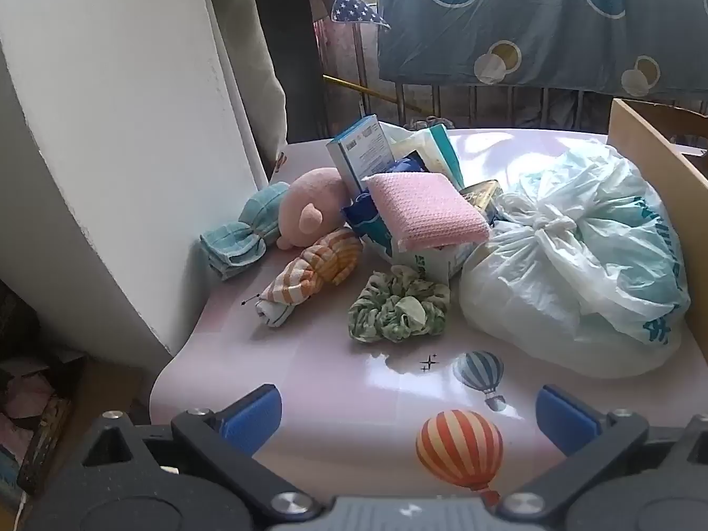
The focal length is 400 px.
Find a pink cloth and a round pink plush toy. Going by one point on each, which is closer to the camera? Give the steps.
Pink cloth: pixel (424, 213), depth ≈ 30.6 cm
Round pink plush toy: pixel (312, 201), depth ≈ 39.1 cm
Compare the depths: 30.6 < 39.1
Closer to the camera: pink cloth
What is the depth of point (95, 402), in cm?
36.6
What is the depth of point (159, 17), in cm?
27.7
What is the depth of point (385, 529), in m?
0.05
